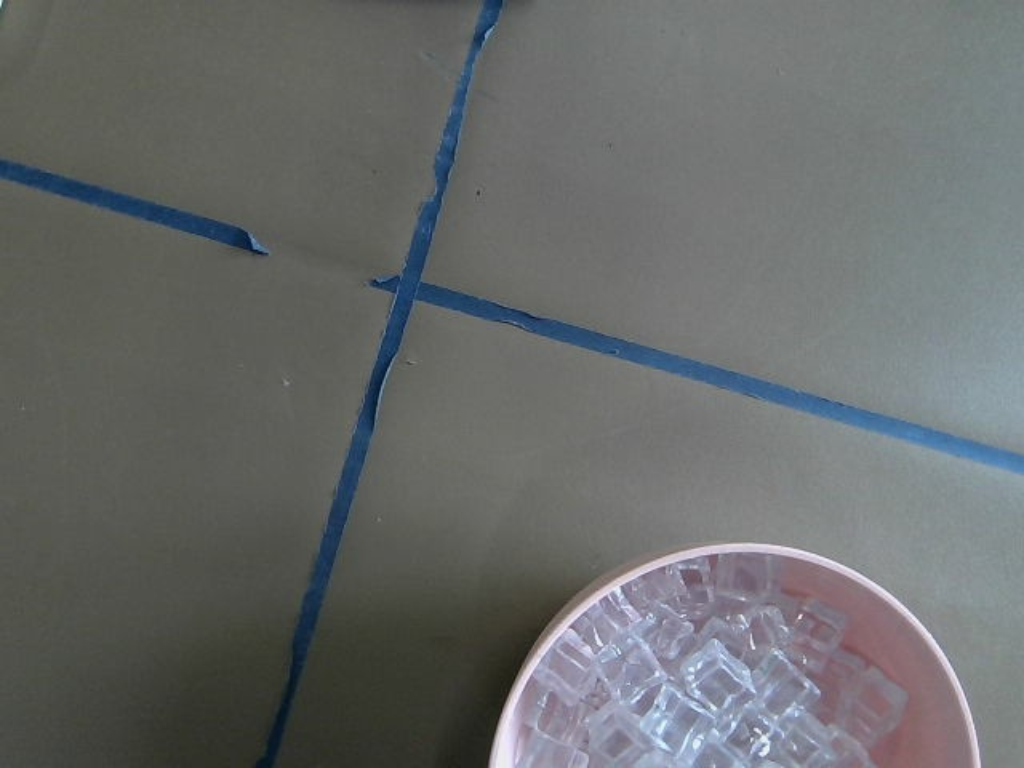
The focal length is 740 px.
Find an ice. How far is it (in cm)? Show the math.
Position in the image: (872, 704)
Endpoints: (849, 731), (892, 682)
Size in the image = sqrt((892 - 849)**2 + (731 - 682)**2) = 65 px
Physical size ~ 3.0 cm
Distance from the camera = focal length * physical size / size in the image = 740 * 3.0 / 65 = 34.2 cm
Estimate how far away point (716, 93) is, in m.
0.394
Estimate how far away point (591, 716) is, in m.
0.341
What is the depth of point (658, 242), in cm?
39.2
